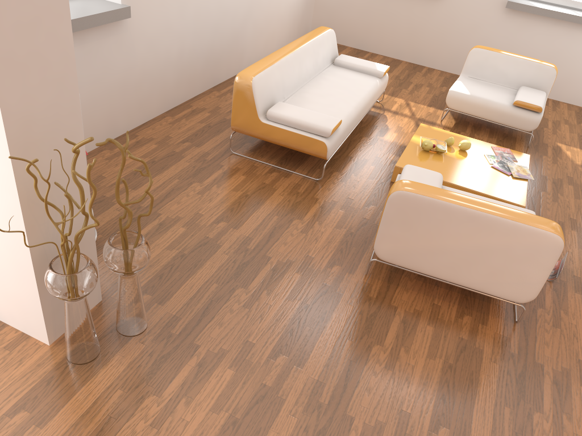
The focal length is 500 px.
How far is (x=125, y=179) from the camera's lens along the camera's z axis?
11.7 ft

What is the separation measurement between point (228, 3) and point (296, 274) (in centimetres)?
319

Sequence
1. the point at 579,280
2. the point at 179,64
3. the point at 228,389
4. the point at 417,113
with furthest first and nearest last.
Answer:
the point at 417,113 > the point at 179,64 > the point at 579,280 > the point at 228,389

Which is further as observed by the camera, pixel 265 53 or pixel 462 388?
pixel 265 53

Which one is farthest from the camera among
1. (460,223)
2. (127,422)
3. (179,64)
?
(179,64)

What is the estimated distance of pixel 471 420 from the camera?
7.57 feet

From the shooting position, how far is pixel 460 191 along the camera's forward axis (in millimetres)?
3340

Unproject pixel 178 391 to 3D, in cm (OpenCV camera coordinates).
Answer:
(-50, 77, 223)

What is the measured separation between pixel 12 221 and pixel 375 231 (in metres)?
2.24

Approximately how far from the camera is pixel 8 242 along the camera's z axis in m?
2.05

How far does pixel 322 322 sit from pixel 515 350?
41.4 inches

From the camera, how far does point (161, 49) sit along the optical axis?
4201mm

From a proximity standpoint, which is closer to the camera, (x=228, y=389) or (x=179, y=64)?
(x=228, y=389)

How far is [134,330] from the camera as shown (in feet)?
7.94

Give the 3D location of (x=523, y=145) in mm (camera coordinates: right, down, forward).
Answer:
(2316, -723, 5027)

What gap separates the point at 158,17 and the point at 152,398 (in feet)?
10.00

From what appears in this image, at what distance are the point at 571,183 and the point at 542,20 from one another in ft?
8.62

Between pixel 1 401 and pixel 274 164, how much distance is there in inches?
98.9

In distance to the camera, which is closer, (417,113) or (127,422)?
(127,422)

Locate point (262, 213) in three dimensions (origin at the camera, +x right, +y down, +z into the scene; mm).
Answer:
(-192, -29, 3446)

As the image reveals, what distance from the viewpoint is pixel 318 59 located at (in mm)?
4856

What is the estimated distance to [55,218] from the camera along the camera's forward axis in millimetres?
2088

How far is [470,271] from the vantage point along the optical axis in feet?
9.04
